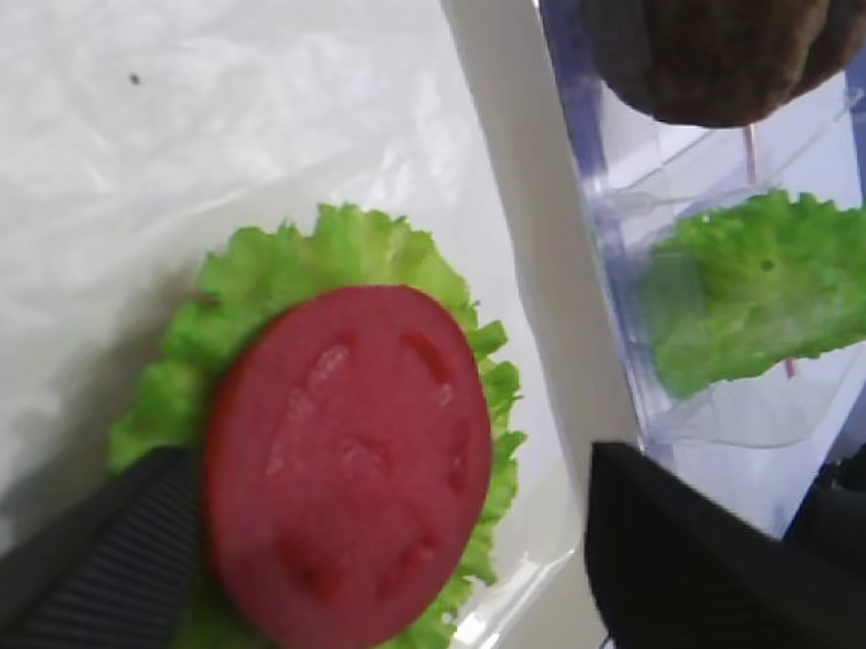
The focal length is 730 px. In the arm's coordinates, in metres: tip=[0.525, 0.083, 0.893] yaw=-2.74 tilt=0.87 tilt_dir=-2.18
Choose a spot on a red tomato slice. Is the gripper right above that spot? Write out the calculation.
Red tomato slice: pixel (349, 431)
Going straight down, the gripper lands at: (271, 474)
Gap right in the picture ≈ 0.020 m
Gap up in the picture ≈ 0.007 m
Picture right, in the arm's axes = (cos(yaw), sin(yaw)) = (cos(-2.74), sin(-2.74)) = (-0.920, -0.391)
Picture up, in the arm's axes = (-sin(yaw), cos(yaw)) = (0.391, -0.920)
Move = gap right * picture right + gap up * picture up = 0.020 * (-0.920, -0.391) + 0.007 * (0.391, -0.920) = (-0.016, -0.014) m
Goal = tip + move = (0.525, 0.083) + (-0.016, -0.014) = (0.509, 0.069) m
Distance to move = sqrt((-0.016)^2 + (-0.014)^2) = 0.021 m
Lined up (within 0.02 m)? 0.021 >= 0.02, so no
